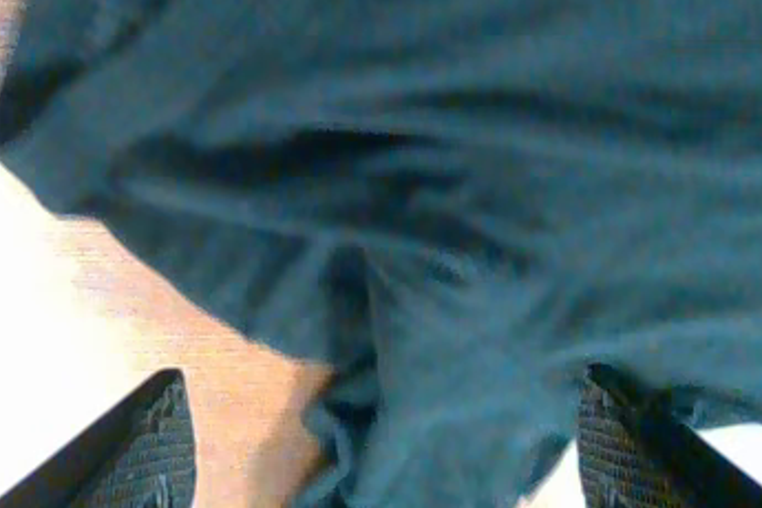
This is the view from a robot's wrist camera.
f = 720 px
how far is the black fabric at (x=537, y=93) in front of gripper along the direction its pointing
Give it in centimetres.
11.3 centimetres
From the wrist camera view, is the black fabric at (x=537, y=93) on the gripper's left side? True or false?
False
